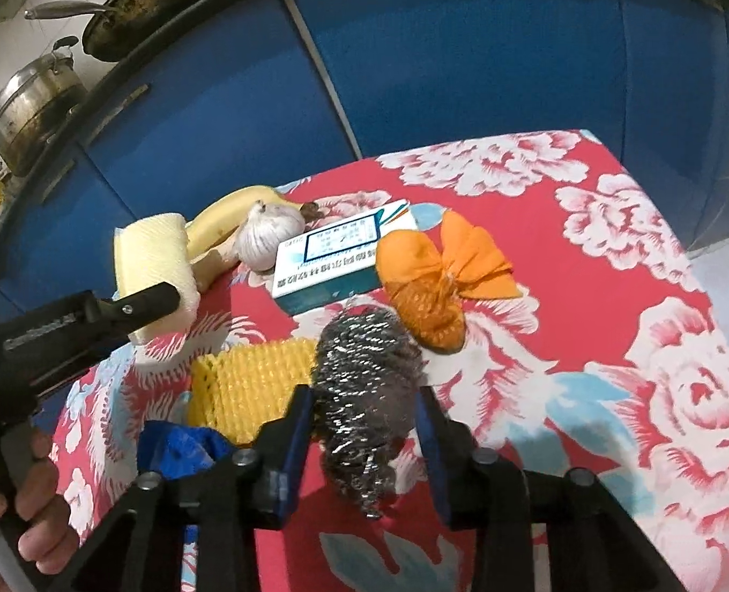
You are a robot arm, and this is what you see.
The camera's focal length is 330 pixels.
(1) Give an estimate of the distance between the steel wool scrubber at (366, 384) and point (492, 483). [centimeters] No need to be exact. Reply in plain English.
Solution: Just about 6 cm.
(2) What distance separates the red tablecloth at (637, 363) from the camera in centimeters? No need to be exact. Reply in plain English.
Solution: Looks like 11 cm.
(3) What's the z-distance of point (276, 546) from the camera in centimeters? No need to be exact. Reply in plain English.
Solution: That's 11 cm.
